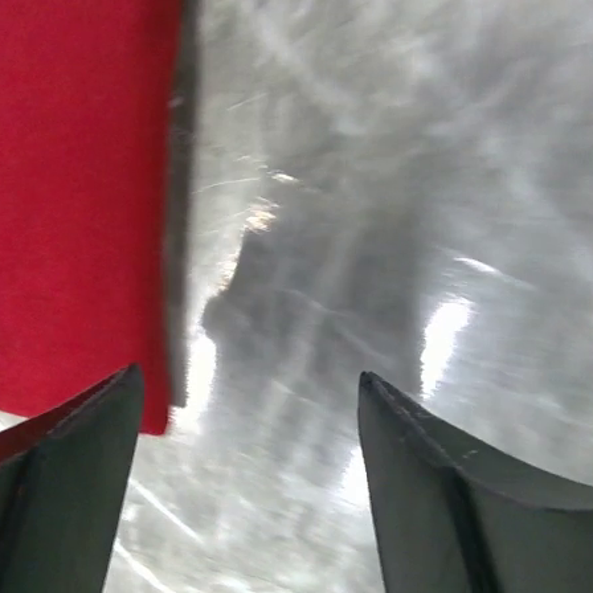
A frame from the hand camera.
Operator: How far forward along the gripper's axis does the red cloth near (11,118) sit relative to the gripper's fingertips? No need to be exact.
Robot: The red cloth is 8 centimeters ahead.
Operator: Would you say the red cloth is left or right of the gripper?
Robot: The answer is left.
